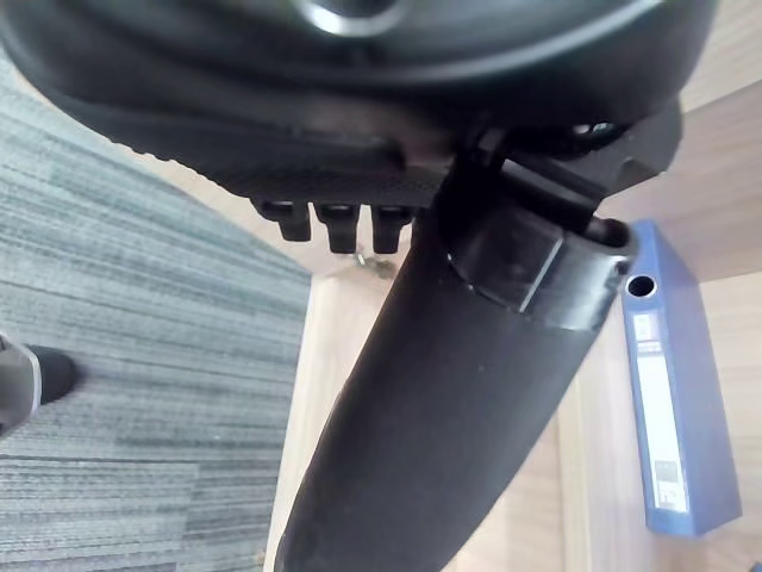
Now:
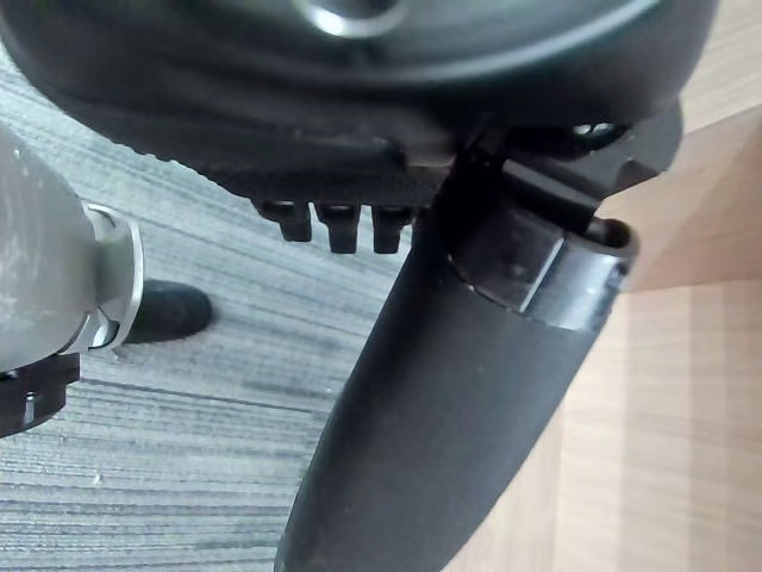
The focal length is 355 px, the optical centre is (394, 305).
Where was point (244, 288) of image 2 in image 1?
[116, 343]
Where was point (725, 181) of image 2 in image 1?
hidden
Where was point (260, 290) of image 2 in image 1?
[135, 342]
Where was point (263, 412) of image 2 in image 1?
[141, 469]
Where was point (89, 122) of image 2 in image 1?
on the gripper
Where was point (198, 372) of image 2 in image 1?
[64, 434]
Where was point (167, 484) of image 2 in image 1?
[35, 553]
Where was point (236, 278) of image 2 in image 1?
[106, 332]
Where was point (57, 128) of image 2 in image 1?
out of view
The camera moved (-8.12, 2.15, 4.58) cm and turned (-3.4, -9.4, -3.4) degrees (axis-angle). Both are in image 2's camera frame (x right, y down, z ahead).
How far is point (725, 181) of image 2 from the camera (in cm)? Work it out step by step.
Match in image 1: hidden, so can't triangulate
Depth ≈ 32.1 cm
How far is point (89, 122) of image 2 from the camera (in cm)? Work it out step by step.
Match in image 1: it moves with the camera, so can't triangulate
Depth ≈ 4.6 cm
